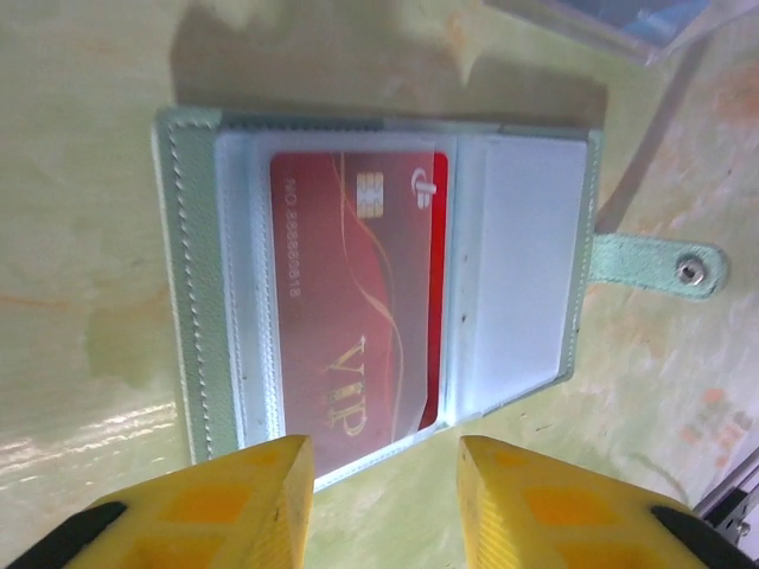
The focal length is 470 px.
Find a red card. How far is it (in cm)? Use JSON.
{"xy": [356, 296], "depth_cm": 12.2}
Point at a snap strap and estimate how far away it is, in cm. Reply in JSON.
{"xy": [657, 263], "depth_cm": 19.6}
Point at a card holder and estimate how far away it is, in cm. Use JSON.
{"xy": [522, 261], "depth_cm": 16.1}
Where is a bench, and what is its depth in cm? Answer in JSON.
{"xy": [95, 296], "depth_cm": 9.7}
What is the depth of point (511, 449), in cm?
8.3
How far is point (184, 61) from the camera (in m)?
0.096
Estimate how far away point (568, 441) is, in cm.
22.8
